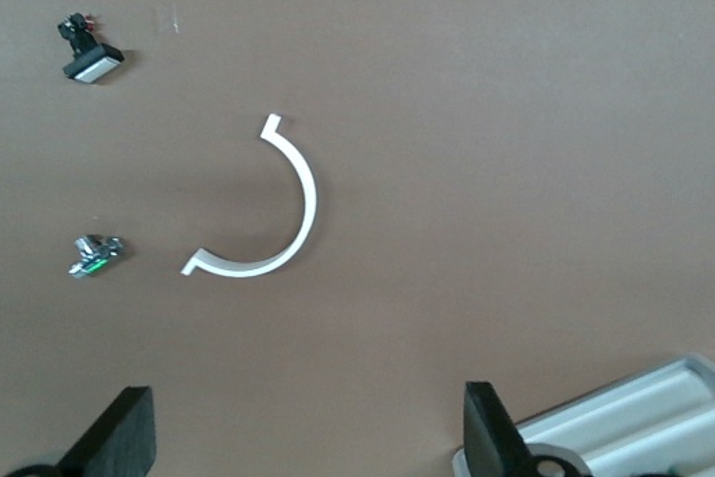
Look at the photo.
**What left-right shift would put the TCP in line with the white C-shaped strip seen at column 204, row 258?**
Maybe 5.5 inches left.

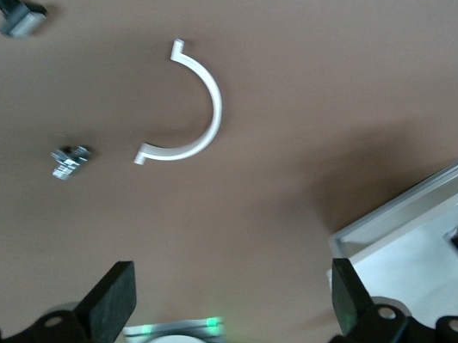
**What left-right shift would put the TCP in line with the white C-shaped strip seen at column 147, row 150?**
Maybe 6.1 inches left.

